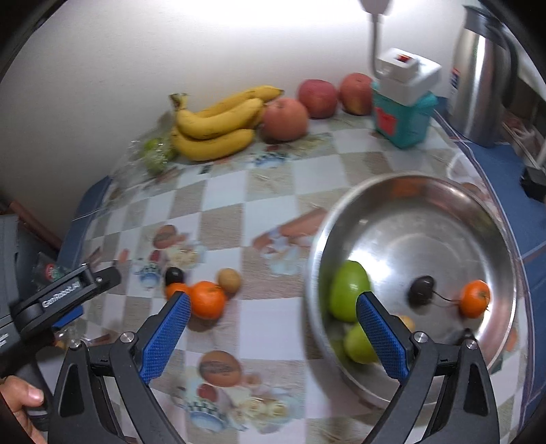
Operator: Which sits closer to the camera, the dark cherry or the small brown fruit, in this frame?
Robot: The dark cherry
Operator: From this vantage point, how far off is the teal box?
Robot: 7.8 inches
Operator: Guess how far the dark plum is from the lens.
Robot: 8.8 inches
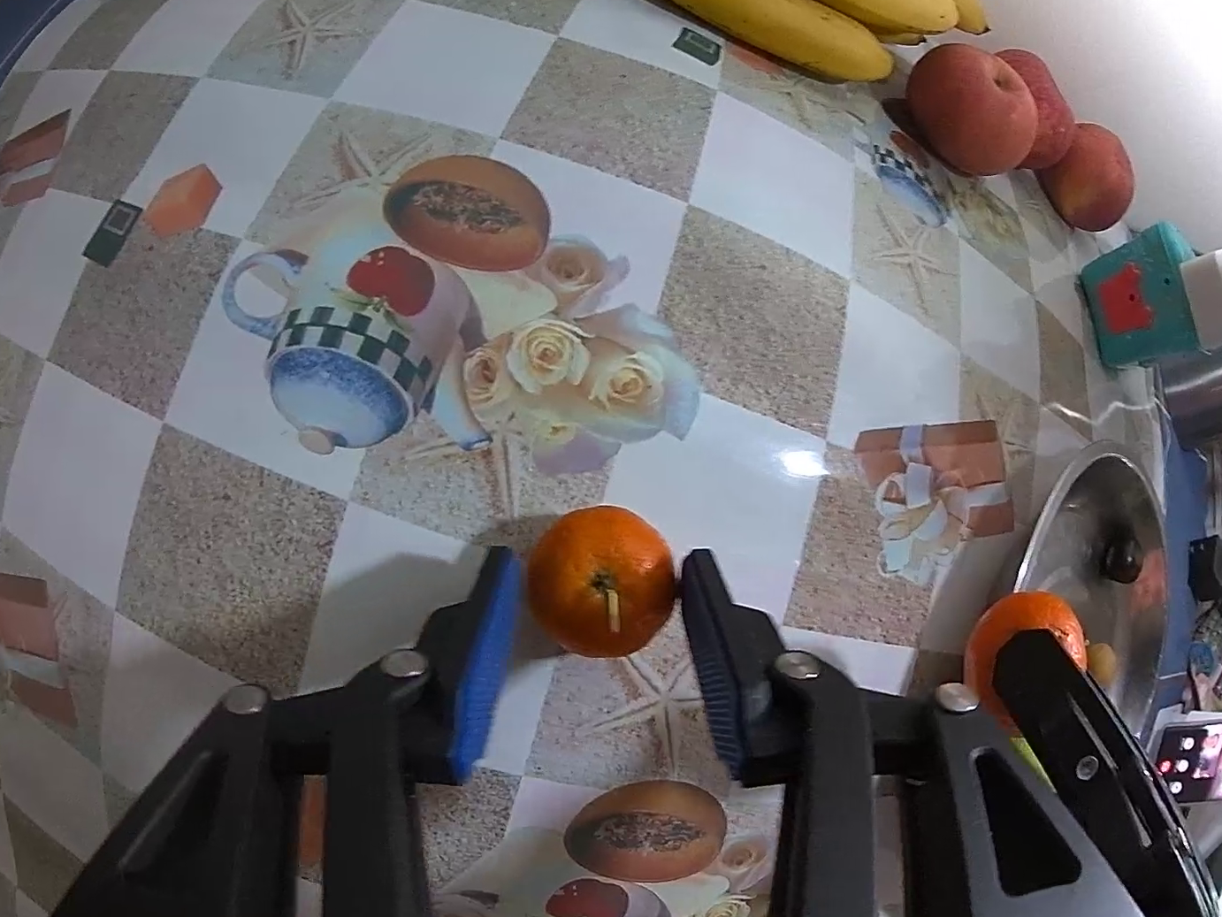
Operator: Which sits closer to the camera, the desk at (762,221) or the small orange, in this frame?
Robot: The small orange
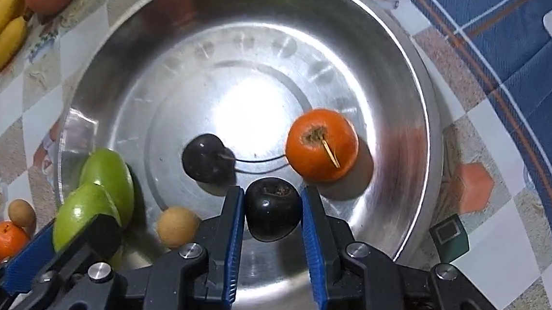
Operator: Which sits closer to the camera, the dark cherry or the dark plum, in this frame?
Robot: The dark plum
